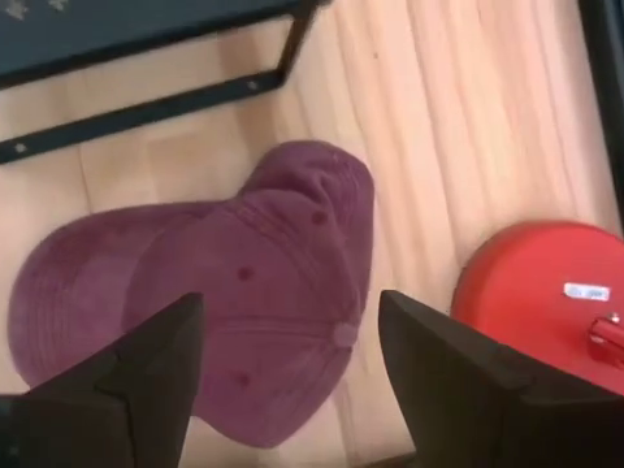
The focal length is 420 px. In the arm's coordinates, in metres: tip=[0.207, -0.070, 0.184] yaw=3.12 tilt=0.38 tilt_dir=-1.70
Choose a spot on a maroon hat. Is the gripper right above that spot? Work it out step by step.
Maroon hat: pixel (265, 248)
Going straight down, the gripper lands at: (261, 271)
Offset right in the picture ≈ 0.003 m
Offset up in the picture ≈ 0.014 m
Picture right, in the arm's axes = (cos(yaw), sin(yaw)) = (cos(3.12), sin(3.12)) = (-1.000, 0.022)
Picture up, in the arm's axes = (-sin(yaw), cos(yaw)) = (-0.022, -1.000)
Move = offset right · picture right + offset up · picture up = 0.003 · (-1.000, 0.022) + 0.014 · (-0.022, -1.000) = (-0.003, -0.014) m
Target = tip + move = (0.207, -0.070) + (-0.003, -0.014) = (0.204, -0.084) m
Length of the move = √((-0.003)² + (-0.014)²) = 0.014 m
Lined up (within 0.02 m)? 0.014 < 0.02, so yes
